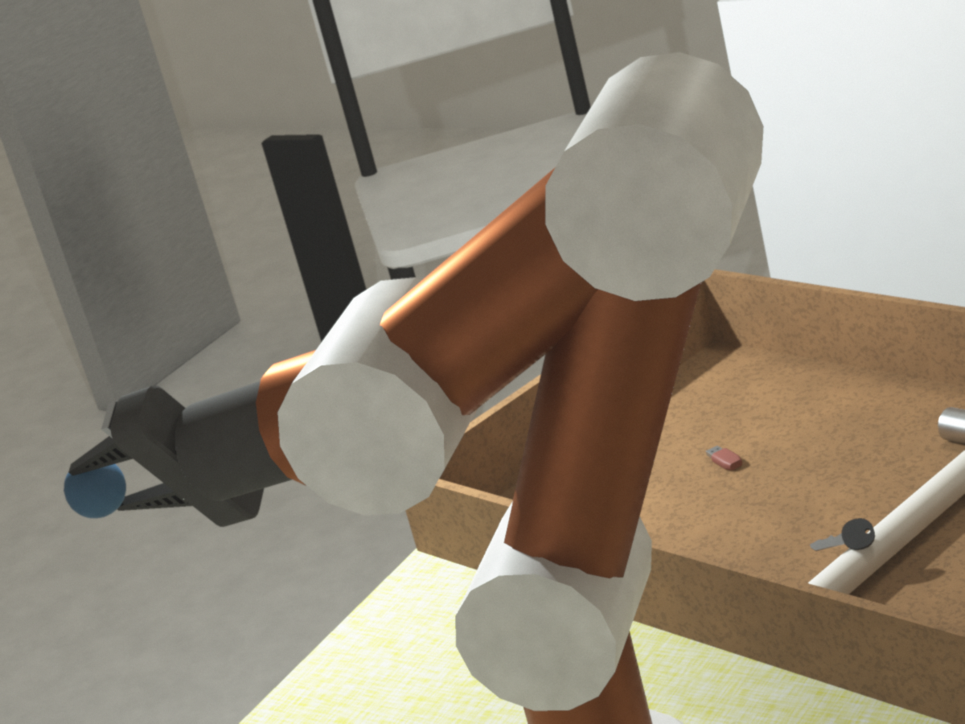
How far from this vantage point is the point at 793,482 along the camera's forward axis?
1.613 meters

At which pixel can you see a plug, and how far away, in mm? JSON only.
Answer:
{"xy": [724, 458], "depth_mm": 1657}

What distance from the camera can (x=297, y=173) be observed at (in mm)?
3751

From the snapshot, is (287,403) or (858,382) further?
(858,382)

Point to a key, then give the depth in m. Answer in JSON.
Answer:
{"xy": [849, 536], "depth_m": 1.458}

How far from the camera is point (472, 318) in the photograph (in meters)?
1.098

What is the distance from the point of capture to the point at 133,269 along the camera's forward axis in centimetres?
390.4

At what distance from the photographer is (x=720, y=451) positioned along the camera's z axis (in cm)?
166.8

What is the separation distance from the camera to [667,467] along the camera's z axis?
1684mm

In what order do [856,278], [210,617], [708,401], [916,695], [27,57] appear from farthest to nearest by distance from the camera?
1. [27,57]
2. [210,617]
3. [856,278]
4. [708,401]
5. [916,695]

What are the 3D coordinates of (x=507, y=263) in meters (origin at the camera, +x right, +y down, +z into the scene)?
(0.013, -0.054, 1.085)

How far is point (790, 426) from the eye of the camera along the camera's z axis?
1.697 metres

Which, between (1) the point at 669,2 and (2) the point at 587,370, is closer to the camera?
(2) the point at 587,370

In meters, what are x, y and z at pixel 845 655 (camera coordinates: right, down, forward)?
(0.244, 0.197, 1.339)

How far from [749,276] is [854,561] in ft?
1.421

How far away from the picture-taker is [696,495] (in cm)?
163.0

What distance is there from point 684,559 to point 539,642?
0.841ft

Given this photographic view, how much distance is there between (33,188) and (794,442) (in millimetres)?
2344

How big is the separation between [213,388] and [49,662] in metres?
0.912
